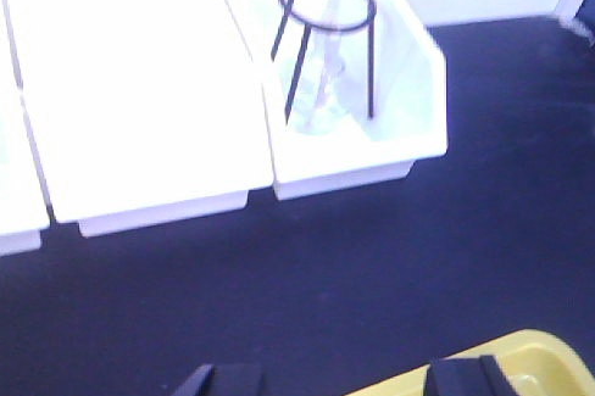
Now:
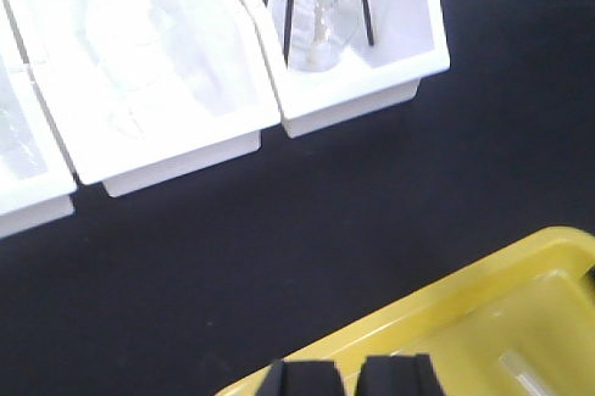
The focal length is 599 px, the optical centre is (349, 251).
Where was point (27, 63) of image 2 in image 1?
[20, 89]
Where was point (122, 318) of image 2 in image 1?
[73, 368]
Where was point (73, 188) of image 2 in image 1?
[46, 224]
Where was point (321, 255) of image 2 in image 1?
[293, 325]
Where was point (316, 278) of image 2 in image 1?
[285, 349]
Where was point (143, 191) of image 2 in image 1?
[117, 234]
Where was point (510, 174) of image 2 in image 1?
[491, 267]
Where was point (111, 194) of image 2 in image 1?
[84, 234]
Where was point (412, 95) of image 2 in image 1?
[404, 174]
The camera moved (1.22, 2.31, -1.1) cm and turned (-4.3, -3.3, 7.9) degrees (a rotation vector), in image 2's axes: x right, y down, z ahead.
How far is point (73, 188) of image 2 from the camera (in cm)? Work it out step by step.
In image 1: (46, 224)
Lens distortion: small
With the camera's turn undone = (46, 224) rotated by (4.3, 3.3, -7.9) degrees = (83, 219)
Shift in y = 219 − 188 = 31 px
Pixels from centre = 219 − 251 = -32 px
Depth = (focal length × move down − pixels from centre × move ahead) ÷ shift = (599 × 2.31 − (-32) × (-1.1)) ÷ 31 = (1383.69 − 35.2) ÷ 31 = 1348.49 ÷ 31 = 43.5 cm
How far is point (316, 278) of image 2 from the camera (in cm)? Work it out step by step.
In image 1: (285, 349)
Lens distortion: small
With the camera's turn undone = (285, 349) rotated by (4.3, 3.3, -7.9) degrees = (331, 309)
Shift in y = 309 − 278 = 31 px
Pixels from centre = 309 − 251 = 58 px
Depth = (focal length × move down − pixels from centre × move ahead) ÷ shift = (599 × 2.31 − 58 × (-1.1)) ÷ 31 = (1383.69 − (-63.8)) ÷ 31 = 1447.49 ÷ 31 = 46.7 cm
